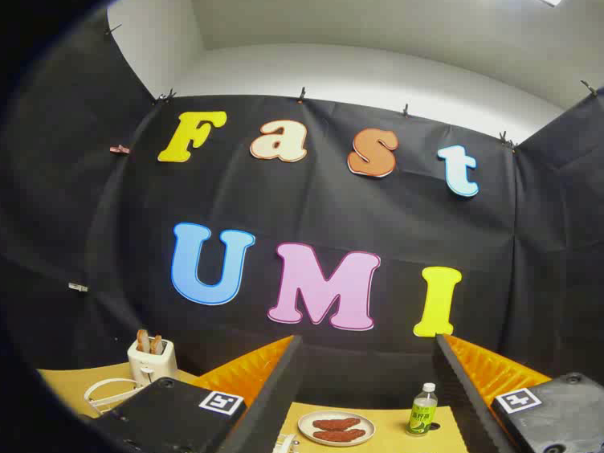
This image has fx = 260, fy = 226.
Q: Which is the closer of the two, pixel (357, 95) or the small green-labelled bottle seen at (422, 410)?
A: The nearer one is the small green-labelled bottle seen at (422, 410).
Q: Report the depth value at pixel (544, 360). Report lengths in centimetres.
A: The camera is 48.8 cm from pixel (544, 360).
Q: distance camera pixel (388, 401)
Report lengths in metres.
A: The camera is 0.682 m from pixel (388, 401).
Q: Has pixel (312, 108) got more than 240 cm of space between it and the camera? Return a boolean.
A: False
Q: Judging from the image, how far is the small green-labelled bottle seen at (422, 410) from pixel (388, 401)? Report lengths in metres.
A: I get 0.327 m.
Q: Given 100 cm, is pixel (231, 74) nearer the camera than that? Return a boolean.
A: False
